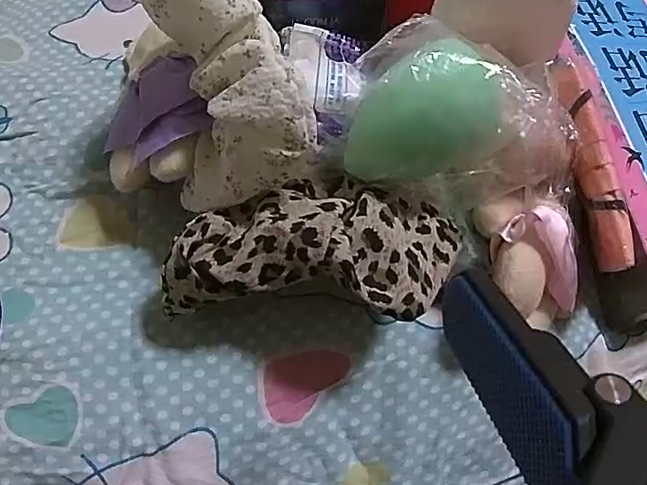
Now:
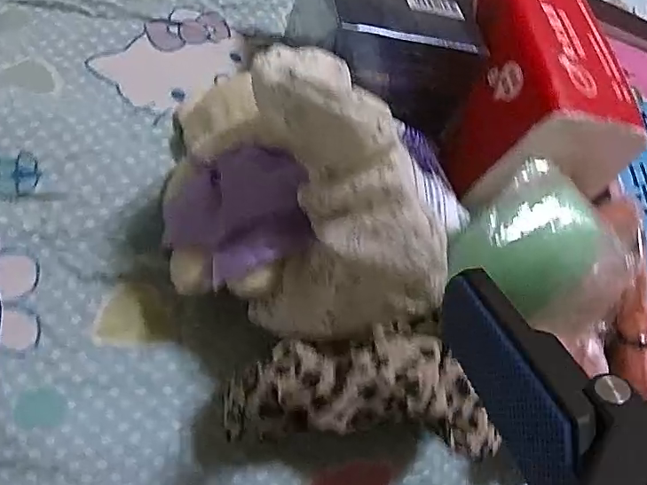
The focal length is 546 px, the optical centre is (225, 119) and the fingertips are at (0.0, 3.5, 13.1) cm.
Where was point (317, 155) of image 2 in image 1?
[191, 40]
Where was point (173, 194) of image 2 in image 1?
[115, 115]
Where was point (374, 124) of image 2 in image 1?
[225, 0]
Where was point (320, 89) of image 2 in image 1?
out of view
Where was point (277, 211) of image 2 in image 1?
[183, 102]
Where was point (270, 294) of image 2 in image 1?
[188, 174]
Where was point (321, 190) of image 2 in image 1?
[202, 70]
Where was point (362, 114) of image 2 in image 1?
out of view
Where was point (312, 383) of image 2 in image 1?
[220, 243]
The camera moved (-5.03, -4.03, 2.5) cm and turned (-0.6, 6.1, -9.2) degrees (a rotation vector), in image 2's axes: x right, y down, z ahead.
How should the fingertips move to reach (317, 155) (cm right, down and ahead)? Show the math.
In image 1: (191, 40)
Lens distortion: small
With the camera's turn undone = (191, 40) rotated by (0.6, -6.1, 9.2) degrees = (146, 24)
Shift in x = 146 − 317 = -171 px
Pixels from centre = 146 − 225 = -79 px
Depth = (focal length × move right − pixels from centre × move ahead) ÷ shift = (546 × (-5.03) − (-79) × 2.5) ÷ (-171) = (-2746.38 − (-197.5)) ÷ (-171) = -2548.88 ÷ (-171) = 14.9 cm
Right of the camera = (x − centre x) × depth ÷ focal length = (317 − 225) × 14.9 ÷ 546 = 2.5 cm
Down from the camera = (y − centre y) × depth ÷ focal length = (155 − 119) × 14.9 ÷ 546 = 1.0 cm
From the fingertips = (right, down, depth) − fingertips = (2.5, 1.0, 14.9) − (0.0, 3.5, 13.1) = (2.5, -2.5, 1.8) cm
Between the fingers? no
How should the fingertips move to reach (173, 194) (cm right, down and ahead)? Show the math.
In image 1: (115, 115)
Lens distortion: small
With the camera's turn undone = (115, 115) rotated by (0.6, -6.1, 9.2) degrees = (56, 86)
Shift in x = 56 − 173 = -117 px
Pixels from centre = 56 − 225 = -169 px
Depth = (focal length × move right − pixels from centre × move ahead) ÷ shift = (546 × (-5.03) − (-169) × 2.5) ÷ (-117) = (-2746.38 − (-422.5)) ÷ (-117) = -2323.88 ÷ (-117) = 19.9 cm
Right of the camera = (x − centre x) × depth ÷ focal length = (173 − 225) × 19.9 ÷ 546 = -1.9 cm
Down from the camera = (y − centre y) × depth ÷ focal length = (194 − 119) × 19.9 ÷ 546 = 2.7 cm
From the fingertips = (right, down, depth) − fingertips = (-1.9, 2.7, 19.9) − (0.0, 3.5, 13.1) = (-1.9, -0.8, 6.8) cm
Between the fingers? no
